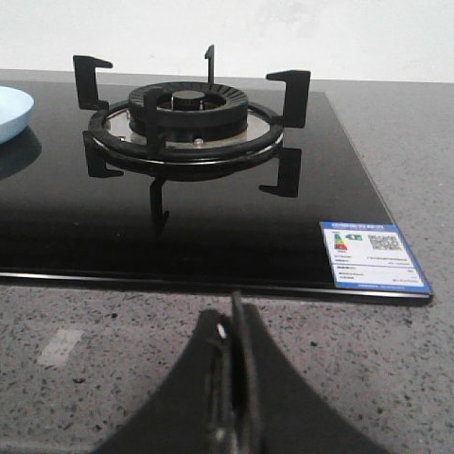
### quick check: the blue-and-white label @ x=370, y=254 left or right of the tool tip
Right

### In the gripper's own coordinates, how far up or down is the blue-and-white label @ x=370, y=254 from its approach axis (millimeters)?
Down 40 mm

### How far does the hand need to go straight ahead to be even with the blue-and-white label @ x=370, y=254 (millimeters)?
About 137 mm

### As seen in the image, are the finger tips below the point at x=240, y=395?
No

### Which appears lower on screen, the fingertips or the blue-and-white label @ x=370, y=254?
The fingertips

